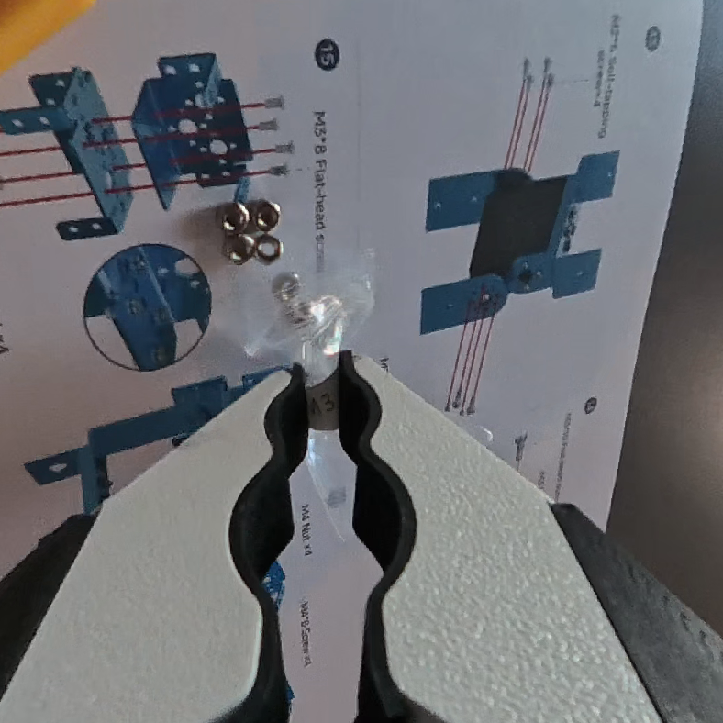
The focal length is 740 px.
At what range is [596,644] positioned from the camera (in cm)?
7.5

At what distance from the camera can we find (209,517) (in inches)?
3.64

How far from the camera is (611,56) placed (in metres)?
0.18

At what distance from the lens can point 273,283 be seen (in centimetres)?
14.9
